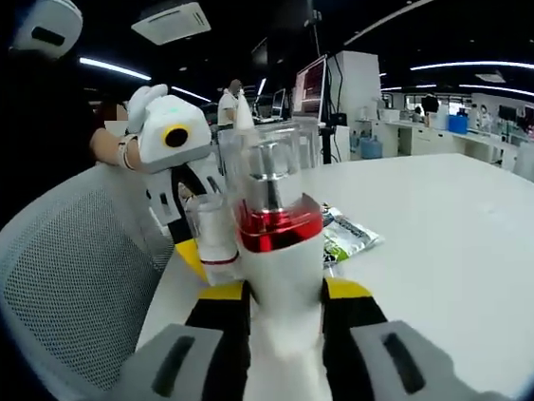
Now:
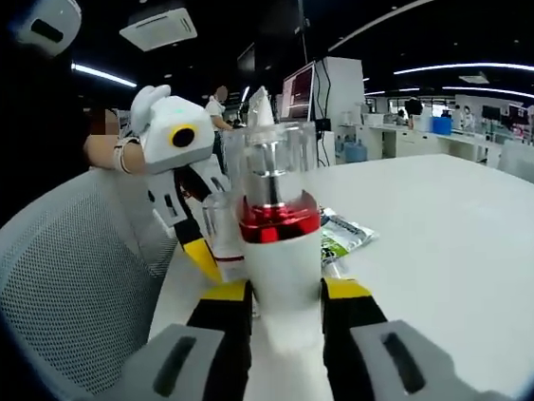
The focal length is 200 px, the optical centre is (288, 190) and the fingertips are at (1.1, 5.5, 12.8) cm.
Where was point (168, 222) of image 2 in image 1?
[162, 221]
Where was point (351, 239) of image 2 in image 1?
[354, 243]
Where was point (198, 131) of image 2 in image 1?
[192, 131]
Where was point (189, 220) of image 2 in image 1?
[182, 220]
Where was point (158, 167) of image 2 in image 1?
[155, 167]
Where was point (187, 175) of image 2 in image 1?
[185, 173]
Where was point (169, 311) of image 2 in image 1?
[167, 306]
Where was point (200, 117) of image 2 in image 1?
[195, 116]
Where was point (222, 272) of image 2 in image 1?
[209, 276]
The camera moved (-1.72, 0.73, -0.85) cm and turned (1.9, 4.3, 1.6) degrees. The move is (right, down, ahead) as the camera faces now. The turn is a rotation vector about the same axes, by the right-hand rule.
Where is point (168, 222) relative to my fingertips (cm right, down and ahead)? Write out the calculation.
In image 1: (162, 221)
Lens distortion: too large to triangulate
Depth ≈ 15.9 cm
Right of the camera ≈ -11.1 cm
Down from the camera ≈ 3.0 cm
Offset = (right, down, depth) − fingertips = (-11.1, 3.0, 15.9) − (1.1, 5.5, 12.8) = (-12.2, -2.5, 3.1) cm
Would closing now pinch that exact spot? no
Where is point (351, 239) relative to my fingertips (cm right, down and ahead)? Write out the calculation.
In image 1: (354, 243)
Lens distortion: small
Without the rotation = (354, 243) rotated by (-1.9, -4.3, -1.6) degrees = (340, 247)
Parallax in x = 340 − 351 = -11 px
Pixels from centre = 340 − 288 = 52 px
Depth = (focal length × move right − pixels from centre × move ahead) ÷ parallax = (200 × (-1.72) − 52 × (-0.85)) ÷ (-11) = (-344 − (-44.2)) ÷ (-11) = -299.8 ÷ (-11) = 27.3 cm
Right of the camera ≈ 9.1 cm
Down from the camera ≈ 7.1 cm
Offset = (right, down, depth) − fingertips = (9.1, 7.1, 27.3) − (1.1, 5.5, 12.8) = (8.0, 1.6, 14.5) cm
Would closing now pinch that exact spot? no
